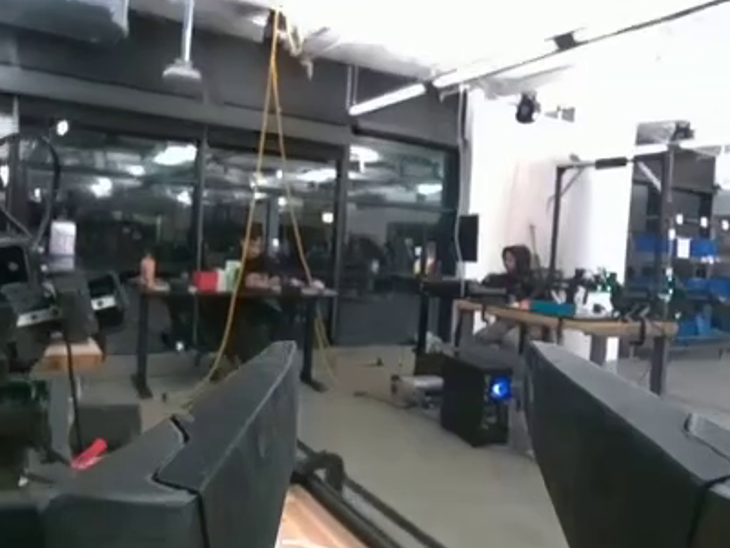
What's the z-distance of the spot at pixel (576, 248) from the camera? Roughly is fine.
~4.7 meters.
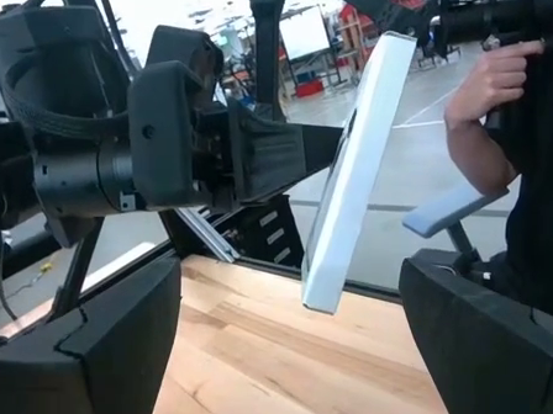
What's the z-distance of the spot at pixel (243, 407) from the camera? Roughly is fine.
~0.4 meters.
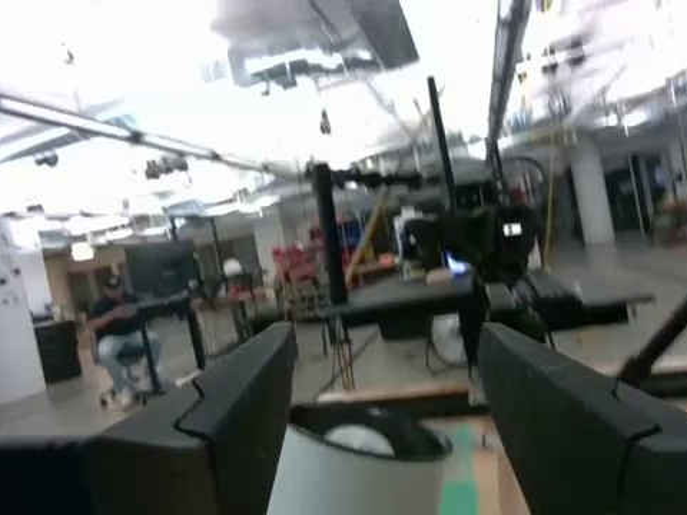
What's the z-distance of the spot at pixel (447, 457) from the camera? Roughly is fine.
~0.3 meters.
